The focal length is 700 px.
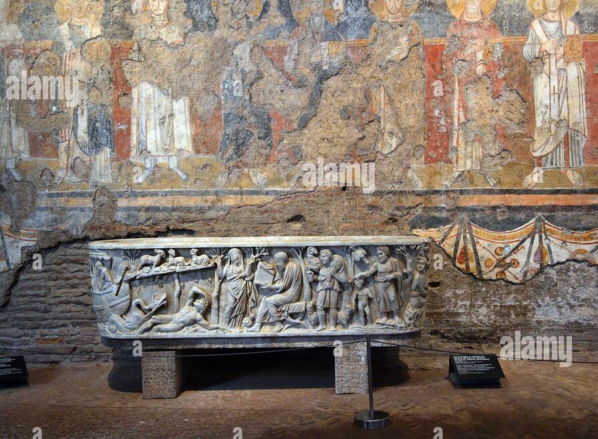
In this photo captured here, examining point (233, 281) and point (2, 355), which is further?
point (2, 355)

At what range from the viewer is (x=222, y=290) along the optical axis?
5.93 meters

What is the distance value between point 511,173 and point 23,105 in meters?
5.10

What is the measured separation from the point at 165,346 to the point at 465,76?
4.00 metres

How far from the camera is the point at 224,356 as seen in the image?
287 inches

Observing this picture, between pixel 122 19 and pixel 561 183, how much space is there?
15.9ft

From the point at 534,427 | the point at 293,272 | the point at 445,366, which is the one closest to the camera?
the point at 534,427

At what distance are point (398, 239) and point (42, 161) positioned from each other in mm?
3856

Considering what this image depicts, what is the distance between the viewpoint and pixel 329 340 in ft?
19.5

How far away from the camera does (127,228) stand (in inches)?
288

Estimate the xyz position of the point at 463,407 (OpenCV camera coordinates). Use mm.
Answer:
(1306, 1499, 5502)

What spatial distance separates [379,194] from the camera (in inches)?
284

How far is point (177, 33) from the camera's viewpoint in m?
7.32

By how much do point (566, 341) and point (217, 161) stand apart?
4039 millimetres

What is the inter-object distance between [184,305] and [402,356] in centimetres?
237

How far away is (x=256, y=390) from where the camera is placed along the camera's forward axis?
6.16 meters

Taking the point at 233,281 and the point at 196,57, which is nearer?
the point at 233,281

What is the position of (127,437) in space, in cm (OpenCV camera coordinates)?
(-120, 153, 500)

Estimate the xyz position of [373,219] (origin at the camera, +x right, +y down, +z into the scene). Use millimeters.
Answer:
(781, 3, 7226)

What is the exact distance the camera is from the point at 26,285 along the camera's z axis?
7.32 meters

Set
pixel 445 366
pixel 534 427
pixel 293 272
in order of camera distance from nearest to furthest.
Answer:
1. pixel 534 427
2. pixel 293 272
3. pixel 445 366

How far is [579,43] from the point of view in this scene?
7.03 m

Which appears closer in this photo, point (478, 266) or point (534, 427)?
point (534, 427)
